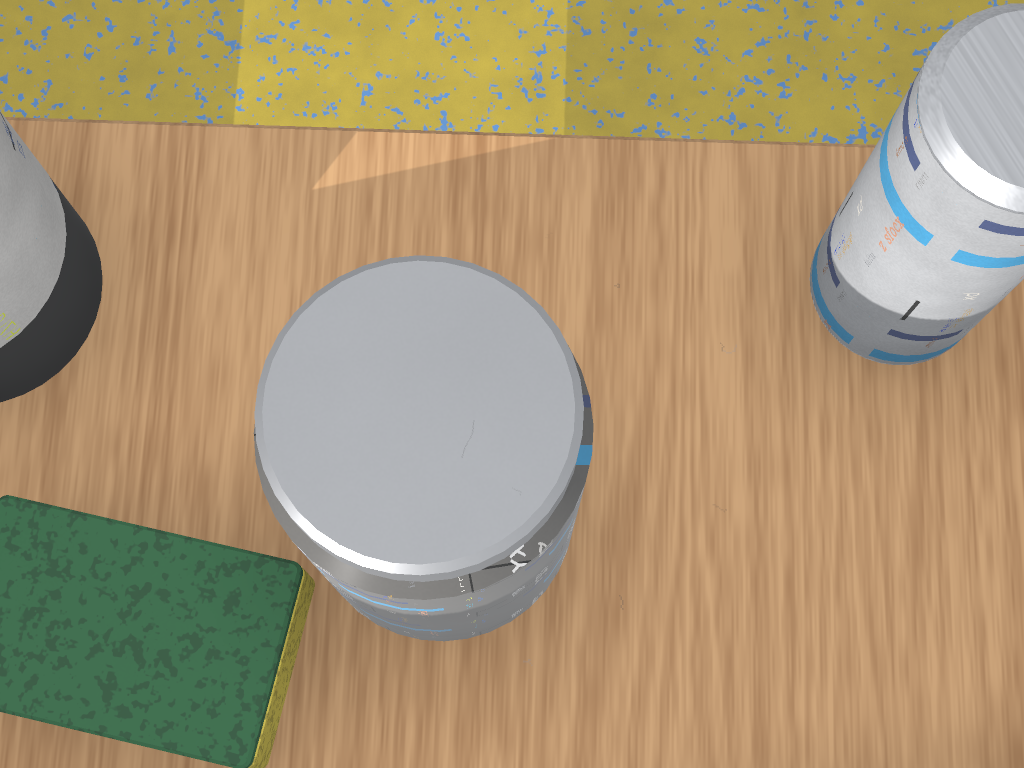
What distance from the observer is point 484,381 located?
12.69 inches

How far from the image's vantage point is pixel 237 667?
40.1 centimetres

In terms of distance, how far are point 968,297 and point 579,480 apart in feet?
0.416

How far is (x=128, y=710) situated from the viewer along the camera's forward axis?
0.398 m

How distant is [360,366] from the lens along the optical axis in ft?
1.060

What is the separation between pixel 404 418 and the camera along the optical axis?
32.0cm

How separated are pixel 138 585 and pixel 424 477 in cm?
12.8

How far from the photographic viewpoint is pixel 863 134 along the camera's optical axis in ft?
3.913

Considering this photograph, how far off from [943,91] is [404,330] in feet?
0.440

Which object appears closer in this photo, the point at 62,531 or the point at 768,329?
the point at 62,531

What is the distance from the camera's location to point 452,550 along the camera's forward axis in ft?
1.026

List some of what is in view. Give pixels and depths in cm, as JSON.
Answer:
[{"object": "jar", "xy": [426, 443], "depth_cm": 31.9}]

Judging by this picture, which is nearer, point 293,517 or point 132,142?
point 293,517

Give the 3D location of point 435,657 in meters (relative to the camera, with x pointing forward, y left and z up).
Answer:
(0.435, 0.023, -0.081)

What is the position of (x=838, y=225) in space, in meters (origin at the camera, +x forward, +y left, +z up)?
(0.422, -0.093, 0.045)

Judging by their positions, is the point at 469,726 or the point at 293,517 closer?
the point at 293,517

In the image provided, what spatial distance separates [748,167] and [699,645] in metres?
0.154

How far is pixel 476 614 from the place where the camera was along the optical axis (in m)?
0.377
